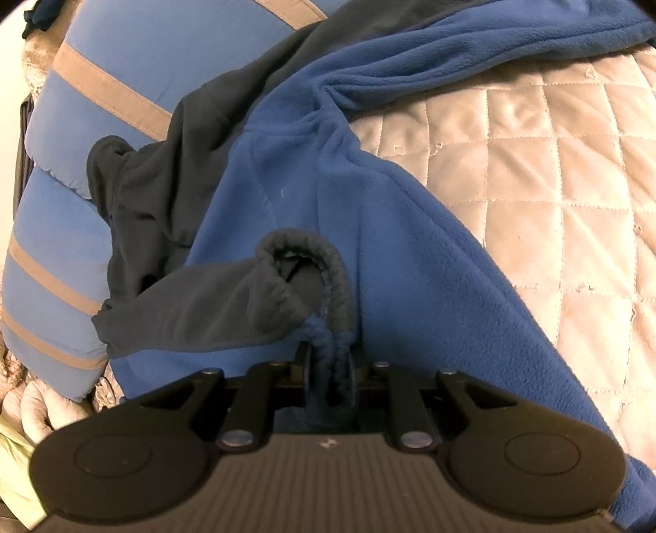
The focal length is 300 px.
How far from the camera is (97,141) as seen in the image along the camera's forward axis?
0.27 meters

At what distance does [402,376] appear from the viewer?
3.36 inches

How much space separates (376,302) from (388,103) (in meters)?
0.16

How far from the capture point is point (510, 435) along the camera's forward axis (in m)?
0.05

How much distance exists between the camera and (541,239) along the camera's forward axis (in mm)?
122

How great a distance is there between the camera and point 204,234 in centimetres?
26.9

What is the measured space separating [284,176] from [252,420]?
21.1cm

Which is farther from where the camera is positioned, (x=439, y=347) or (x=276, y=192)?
(x=276, y=192)

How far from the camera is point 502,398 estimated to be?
0.217 feet

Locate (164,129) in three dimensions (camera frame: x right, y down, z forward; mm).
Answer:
(-208, -193, 315)

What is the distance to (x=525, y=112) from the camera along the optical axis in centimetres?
14.0

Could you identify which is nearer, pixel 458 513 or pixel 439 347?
pixel 458 513

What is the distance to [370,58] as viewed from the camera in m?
0.19

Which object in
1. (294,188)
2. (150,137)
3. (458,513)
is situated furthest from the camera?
(150,137)

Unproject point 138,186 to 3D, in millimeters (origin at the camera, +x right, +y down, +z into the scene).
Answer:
(-215, -106, 289)

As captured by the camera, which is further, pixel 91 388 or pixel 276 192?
pixel 91 388

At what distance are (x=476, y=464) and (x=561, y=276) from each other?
4.55 inches

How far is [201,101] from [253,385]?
0.998 feet

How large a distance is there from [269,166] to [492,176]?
0.572 feet

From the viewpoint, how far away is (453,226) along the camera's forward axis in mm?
141

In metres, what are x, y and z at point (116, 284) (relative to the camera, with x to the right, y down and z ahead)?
(-0.325, 0.010, 0.390)

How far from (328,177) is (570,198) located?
151 mm

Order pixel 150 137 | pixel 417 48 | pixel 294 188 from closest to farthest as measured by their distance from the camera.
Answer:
1. pixel 417 48
2. pixel 294 188
3. pixel 150 137
